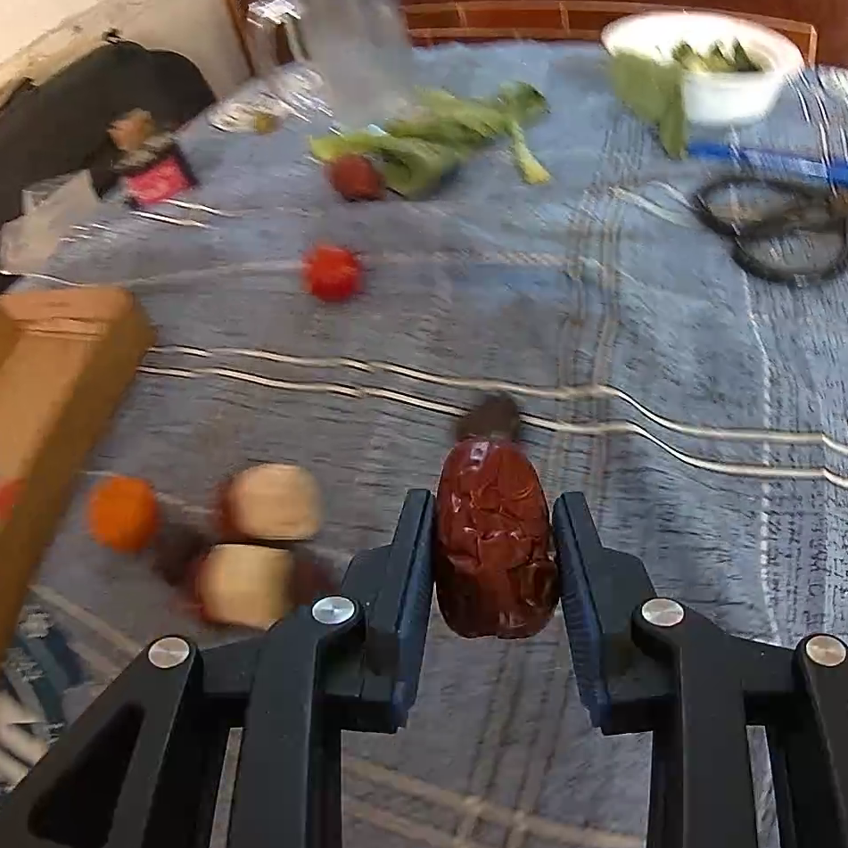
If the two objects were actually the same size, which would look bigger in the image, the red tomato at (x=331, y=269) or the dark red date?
the dark red date
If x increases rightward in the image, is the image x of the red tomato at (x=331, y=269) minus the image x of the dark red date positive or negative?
negative
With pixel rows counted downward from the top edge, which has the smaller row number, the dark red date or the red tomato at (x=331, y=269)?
the red tomato
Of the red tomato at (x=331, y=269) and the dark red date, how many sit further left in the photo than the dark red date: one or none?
one
